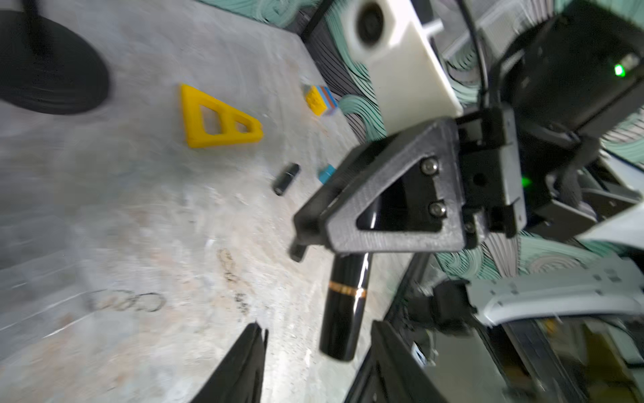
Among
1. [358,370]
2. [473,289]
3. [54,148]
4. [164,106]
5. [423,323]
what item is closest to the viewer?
[54,148]

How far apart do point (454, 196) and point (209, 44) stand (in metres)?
0.506

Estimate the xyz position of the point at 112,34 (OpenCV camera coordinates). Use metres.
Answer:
(-0.287, -0.225, 0.316)

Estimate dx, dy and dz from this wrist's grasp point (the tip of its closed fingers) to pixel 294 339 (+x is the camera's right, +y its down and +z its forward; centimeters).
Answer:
(-3.3, 12.9, 22.7)

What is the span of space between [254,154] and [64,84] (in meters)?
0.229

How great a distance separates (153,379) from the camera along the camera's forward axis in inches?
8.41

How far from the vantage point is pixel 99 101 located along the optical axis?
0.267 metres

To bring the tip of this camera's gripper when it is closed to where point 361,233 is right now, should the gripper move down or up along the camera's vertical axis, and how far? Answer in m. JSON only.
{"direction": "up", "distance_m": 0.038}

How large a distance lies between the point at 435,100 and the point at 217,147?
0.320 metres

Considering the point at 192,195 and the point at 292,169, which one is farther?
the point at 292,169

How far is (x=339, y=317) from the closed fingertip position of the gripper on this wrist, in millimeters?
16

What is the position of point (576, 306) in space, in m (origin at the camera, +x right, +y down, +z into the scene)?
(0.384, 0.140, 0.334)

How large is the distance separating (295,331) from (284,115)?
1.315 ft

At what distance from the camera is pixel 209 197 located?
0.318 m

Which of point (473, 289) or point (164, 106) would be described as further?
point (473, 289)

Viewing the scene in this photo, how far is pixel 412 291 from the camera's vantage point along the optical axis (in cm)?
55.6

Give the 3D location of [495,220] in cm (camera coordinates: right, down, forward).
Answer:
(10.4, 0.9, 13.2)

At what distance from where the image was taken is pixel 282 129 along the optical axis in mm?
479

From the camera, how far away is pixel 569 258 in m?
0.601

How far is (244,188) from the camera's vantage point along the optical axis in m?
0.362

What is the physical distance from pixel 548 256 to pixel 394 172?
800 millimetres

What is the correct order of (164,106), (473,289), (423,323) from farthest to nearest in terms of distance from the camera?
(423,323)
(473,289)
(164,106)

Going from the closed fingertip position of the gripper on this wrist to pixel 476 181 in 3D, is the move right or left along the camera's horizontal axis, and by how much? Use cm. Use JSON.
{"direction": "right", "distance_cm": 9.1}

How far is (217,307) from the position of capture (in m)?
0.272

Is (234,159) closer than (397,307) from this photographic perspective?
Yes

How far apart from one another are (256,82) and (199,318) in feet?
1.412

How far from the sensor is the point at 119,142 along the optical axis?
271mm
